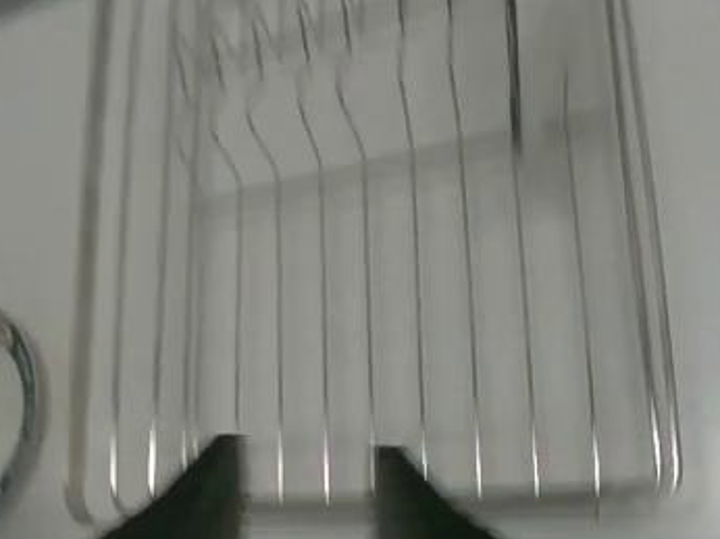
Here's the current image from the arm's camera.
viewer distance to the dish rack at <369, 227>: 51.0 cm
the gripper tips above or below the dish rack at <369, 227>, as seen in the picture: below
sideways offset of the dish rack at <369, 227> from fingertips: 3.8 cm to the right
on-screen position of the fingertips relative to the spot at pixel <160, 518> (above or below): above
